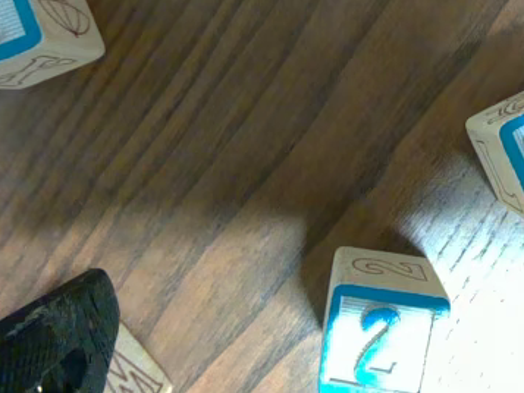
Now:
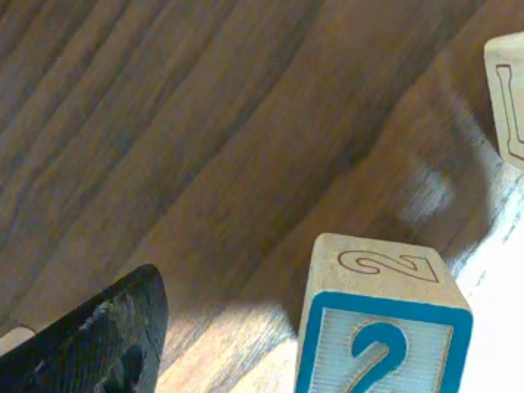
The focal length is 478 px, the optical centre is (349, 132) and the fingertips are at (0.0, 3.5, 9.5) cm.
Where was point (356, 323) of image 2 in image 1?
[365, 307]
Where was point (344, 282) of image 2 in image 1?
[356, 278]
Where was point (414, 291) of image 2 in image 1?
[408, 285]
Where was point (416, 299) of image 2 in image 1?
[408, 290]
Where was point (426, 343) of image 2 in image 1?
[415, 323]
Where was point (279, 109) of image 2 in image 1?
[308, 151]
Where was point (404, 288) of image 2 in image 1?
[400, 283]
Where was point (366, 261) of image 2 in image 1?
[373, 266]
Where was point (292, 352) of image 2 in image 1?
[318, 341]
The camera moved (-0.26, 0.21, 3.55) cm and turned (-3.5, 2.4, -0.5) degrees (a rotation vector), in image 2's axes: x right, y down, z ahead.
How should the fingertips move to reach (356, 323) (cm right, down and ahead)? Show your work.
Same point in image 1: (365, 307)
Lens distortion: small
Without the rotation = (365, 307) rotated by (3.5, -2.4, 0.5) degrees = (343, 275)
Disparity in y = 275 - 323 = -48 px
Pixels from centre = 275 - 132 = 143 px
Depth = (focal length · move down - pixels from centre · move ahead) / disparity = (478 · 0.21 - 143 · 3.55) / (-48) = (100.38 - 507.65) / (-48) = -407.27 / (-48) = 8.5 cm
Right of the camera = (x - centre x) · depth / focal length = (356 - 349) · 8.5 / 478 = 0.1 cm
Down from the camera = (y - centre y) · depth / focal length = (323 - 132) · 8.5 / 478 = 3.4 cm
Offset = (right, down, depth) - fingertips = (0.1, 3.4, 8.5) - (0.0, 3.5, 9.5) = (0.1, -0.1, -1.0) cm
Between the fingers? yes
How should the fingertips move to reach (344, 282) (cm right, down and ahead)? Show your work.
Same point in image 1: (356, 278)
Lens distortion: small
Without the rotation = (356, 278) rotated by (3.5, -2.4, 0.5) degrees = (335, 247)
Disparity in y = 247 - 282 = -35 px
Pixels from centre = 247 - 132 = 115 px
Depth = (focal length · move down - pixels from centre · move ahead) / disparity = (478 · 0.21 - 115 · 3.55) / (-35) = (100.38 - 408.25) / (-35) = -307.87 / (-35) = 8.8 cm
Right of the camera = (x - centre x) · depth / focal length = (344 - 349) · 8.8 / 478 = -0.1 cm
Down from the camera = (y - centre y) · depth / focal length = (282 - 132) · 8.8 / 478 = 2.8 cm
Offset = (right, down, depth) - fingertips = (-0.1, 2.8, 8.8) - (0.0, 3.5, 9.5) = (-0.1, -0.7, -0.7) cm
Between the fingers? yes
